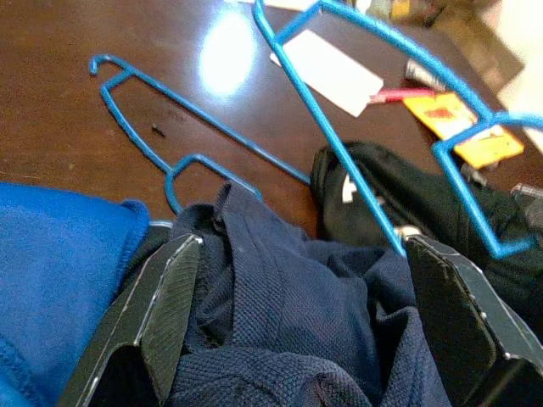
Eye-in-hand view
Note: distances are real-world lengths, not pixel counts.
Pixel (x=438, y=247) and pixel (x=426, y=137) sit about 37.4cm from each other.
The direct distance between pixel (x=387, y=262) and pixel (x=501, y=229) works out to 12.9cm.
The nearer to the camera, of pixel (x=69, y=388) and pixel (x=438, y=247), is pixel (x=69, y=388).
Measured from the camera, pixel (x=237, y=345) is 10.0cm away.
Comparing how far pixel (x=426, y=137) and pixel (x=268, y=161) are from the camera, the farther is pixel (x=426, y=137).
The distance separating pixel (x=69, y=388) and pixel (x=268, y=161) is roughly 27.4cm.
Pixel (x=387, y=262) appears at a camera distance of 19.0cm.
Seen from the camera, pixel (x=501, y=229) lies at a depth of 25.7cm.
